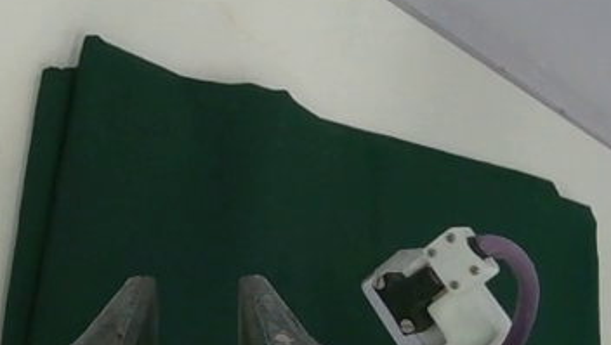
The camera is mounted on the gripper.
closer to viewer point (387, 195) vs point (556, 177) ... point (387, 195)
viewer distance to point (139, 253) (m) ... 0.416
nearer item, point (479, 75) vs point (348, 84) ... point (348, 84)
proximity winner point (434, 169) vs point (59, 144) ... point (59, 144)
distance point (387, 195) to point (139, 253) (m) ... 0.196
